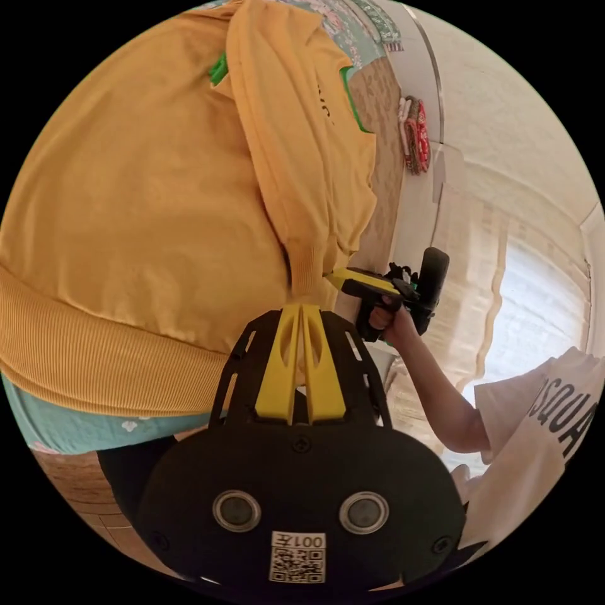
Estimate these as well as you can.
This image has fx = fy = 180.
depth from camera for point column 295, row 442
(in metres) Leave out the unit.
0.047
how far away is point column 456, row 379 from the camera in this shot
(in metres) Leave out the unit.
0.778
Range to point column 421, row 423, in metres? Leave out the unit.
0.852
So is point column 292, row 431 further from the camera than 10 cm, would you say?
no
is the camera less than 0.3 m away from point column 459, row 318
no
